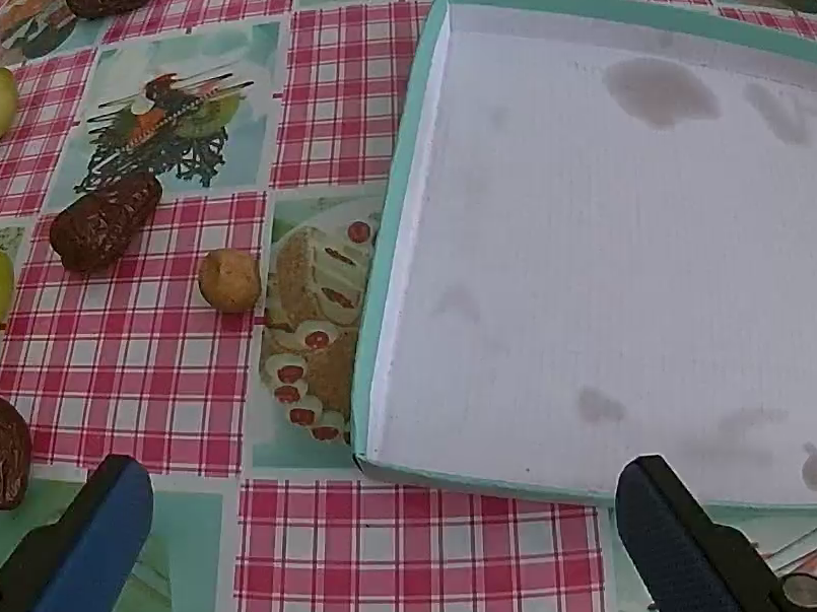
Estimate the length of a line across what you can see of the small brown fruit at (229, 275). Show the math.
Actual size ≈ 2.4 cm
Endpoints: (229, 249), (229, 312)
Size in pixels = 312 - 249 = 63 px
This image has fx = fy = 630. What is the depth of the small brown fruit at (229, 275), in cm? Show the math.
Distance = focal length * actual size / size in pixels = 630 * 2.4 / 63 = 24.0 cm
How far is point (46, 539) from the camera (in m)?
0.08
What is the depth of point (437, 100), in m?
0.28
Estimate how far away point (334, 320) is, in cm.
23.7
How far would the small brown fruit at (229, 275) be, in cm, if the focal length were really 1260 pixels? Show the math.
Distance = focal length * actual size / size in pixels = 1260 * 2.4 / 63 = 48.0 cm
